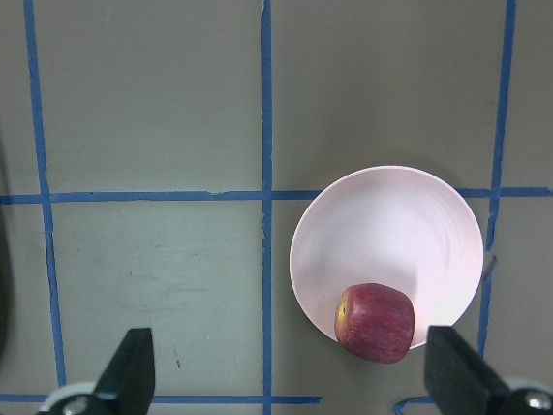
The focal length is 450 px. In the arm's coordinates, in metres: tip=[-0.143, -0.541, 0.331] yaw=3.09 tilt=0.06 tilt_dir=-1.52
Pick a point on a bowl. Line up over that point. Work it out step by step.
Bowl: at (390, 226)
Where the gripper would land: (275, 219)
Offset right in the picture ≈ 0.121 m
Offset up in the picture ≈ -0.008 m
Picture right, in the arm's axes = (cos(yaw), sin(yaw)) = (cos(3.09), sin(3.09)) = (-0.999, 0.052)
Picture up, in the arm's axes = (-sin(yaw), cos(yaw)) = (-0.052, -0.999)
Move = offset right · picture right + offset up · picture up = 0.121 · (-0.999, 0.052) + (-0.008) · (-0.052, -0.999) = (-0.120, 0.014) m
New position = tip + move = (-0.143, -0.541) + (-0.120, 0.014) = (-0.263, -0.527) m
Distance to move = √((-0.120)² + 0.014²) = 0.121 m
Lined up before moving (within 0.02 m)? 0.121 ≥ 0.02, so no
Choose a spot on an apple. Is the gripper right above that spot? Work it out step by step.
Apple: at (374, 323)
Where the gripper would land: (275, 219)
Offset right in the picture ≈ 0.090 m
Offset up in the picture ≈ -0.089 m
Picture right, in the arm's axes = (cos(yaw), sin(yaw)) = (cos(3.09), sin(3.09)) = (-0.999, 0.052)
Picture up, in the arm's axes = (-sin(yaw), cos(yaw)) = (-0.052, -0.999)
Move = offset right · picture right + offset up · picture up = 0.090 · (-0.999, 0.052) + (-0.089) · (-0.052, -0.999) = (-0.085, 0.094) m
New position = tip + move = (-0.143, -0.541) + (-0.085, 0.094) = (-0.228, -0.447) m
Distance to move = √((-0.085)² + 0.094²) = 0.127 m
Lined up (within 0.02 m)? 0.127 ≥ 0.02, so no
